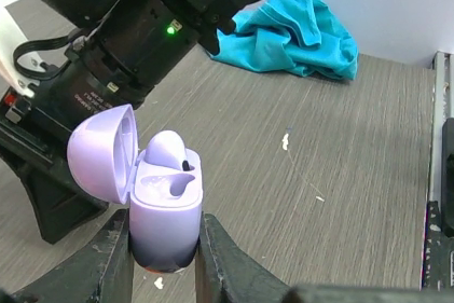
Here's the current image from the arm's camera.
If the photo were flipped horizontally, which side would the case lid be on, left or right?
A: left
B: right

B

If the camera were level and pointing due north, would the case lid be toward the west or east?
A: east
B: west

B

